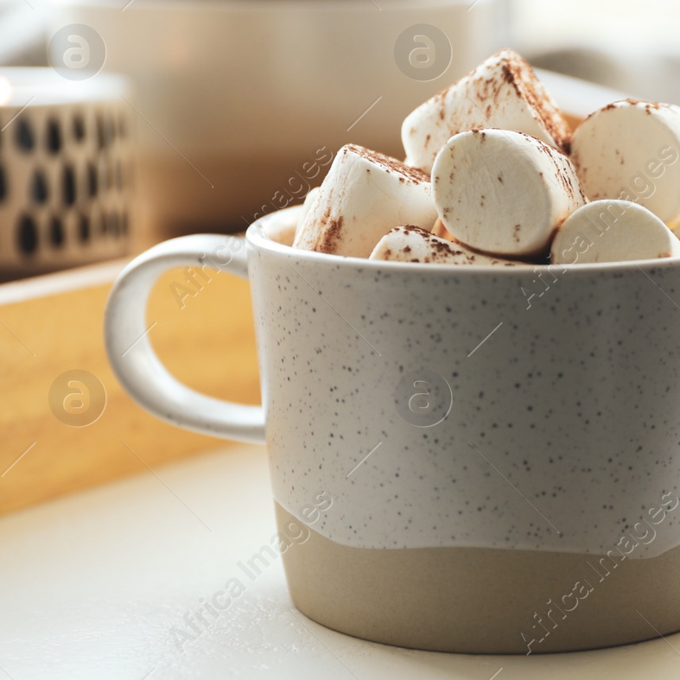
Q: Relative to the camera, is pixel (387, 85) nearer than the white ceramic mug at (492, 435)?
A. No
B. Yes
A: A. No
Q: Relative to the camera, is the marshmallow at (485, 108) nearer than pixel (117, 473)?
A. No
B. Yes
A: B. Yes
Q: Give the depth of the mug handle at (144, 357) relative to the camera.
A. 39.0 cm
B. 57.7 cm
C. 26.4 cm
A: A. 39.0 cm
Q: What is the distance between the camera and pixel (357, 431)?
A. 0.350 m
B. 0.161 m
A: A. 0.350 m
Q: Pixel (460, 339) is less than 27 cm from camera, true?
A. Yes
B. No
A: B. No
